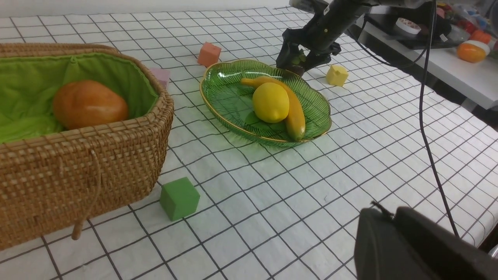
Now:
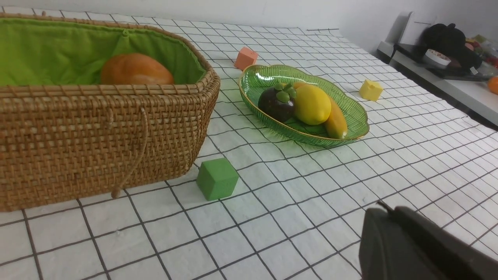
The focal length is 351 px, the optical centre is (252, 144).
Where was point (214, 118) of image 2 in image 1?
[176, 127]
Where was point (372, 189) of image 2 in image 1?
[333, 186]
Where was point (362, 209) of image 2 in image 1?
[324, 209]
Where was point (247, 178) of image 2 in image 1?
[211, 191]
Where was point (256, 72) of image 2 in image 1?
[219, 71]
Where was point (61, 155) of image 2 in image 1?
[17, 204]
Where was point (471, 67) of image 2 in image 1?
[441, 35]
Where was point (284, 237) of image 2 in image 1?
[247, 249]
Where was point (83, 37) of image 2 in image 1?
[29, 69]
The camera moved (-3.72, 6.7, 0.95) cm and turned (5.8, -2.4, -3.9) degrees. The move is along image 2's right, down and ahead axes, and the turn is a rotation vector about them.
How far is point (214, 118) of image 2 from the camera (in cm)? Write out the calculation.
Match in image 1: (176, 127)
Lens distortion: small
With the camera's turn undone = (176, 127) rotated by (-5.8, 2.4, 3.9) degrees = (191, 158)
Parallax in y = 158 − 118 = 40 px
Pixels from centre = 158 − 144 = 14 px
Depth = (focal length × move down − pixels from centre × move ahead) ÷ parallax = (351 × 6.7 − 14 × 0.95) ÷ 40 = (2351.7 − 13.3) ÷ 40 = 2338.4 ÷ 40 = 58.5 cm
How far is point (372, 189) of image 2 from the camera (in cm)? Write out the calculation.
Match in image 1: (333, 186)
Lens distortion: small
With the camera's turn undone = (333, 186) rotated by (-5.8, 2.4, 3.9) degrees = (346, 229)
Parallax in y = 229 − 189 = 40 px
Pixels from centre = 229 − 144 = 85 px
Depth = (focal length × move down − pixels from centre × move ahead) ÷ parallax = (351 × 6.7 − 85 × 0.95) ÷ 40 = (2351.7 − 80.75) ÷ 40 = 2270.95 ÷ 40 = 56.8 cm
